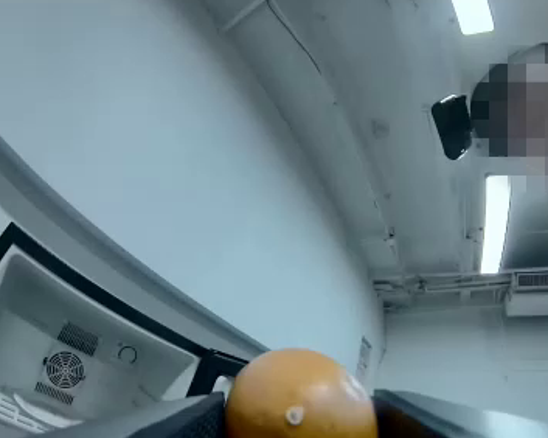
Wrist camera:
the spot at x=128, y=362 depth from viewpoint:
45.7 centimeters
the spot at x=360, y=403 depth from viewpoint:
7.4 centimeters
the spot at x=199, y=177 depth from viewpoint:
128.1 centimeters
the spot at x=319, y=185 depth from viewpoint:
221.8 centimeters
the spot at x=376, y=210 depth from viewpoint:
202.5 centimeters
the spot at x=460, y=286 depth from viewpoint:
221.4 centimeters
